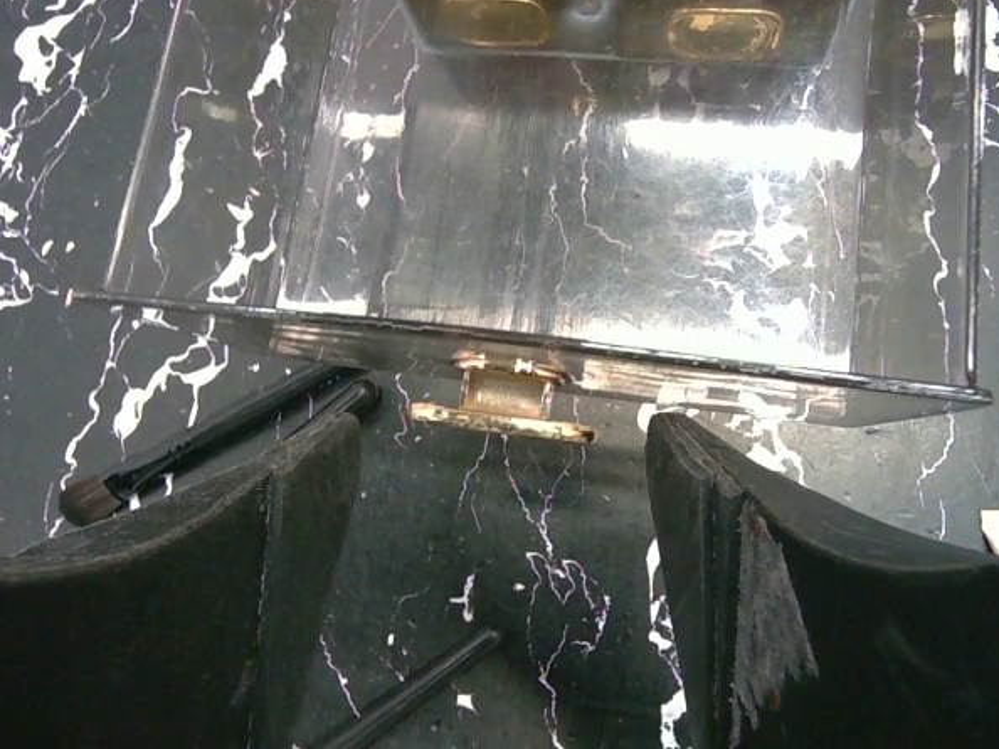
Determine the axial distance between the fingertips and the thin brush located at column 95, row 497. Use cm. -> About 4.0 cm
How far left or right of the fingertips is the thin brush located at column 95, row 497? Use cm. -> Left 16.5 cm
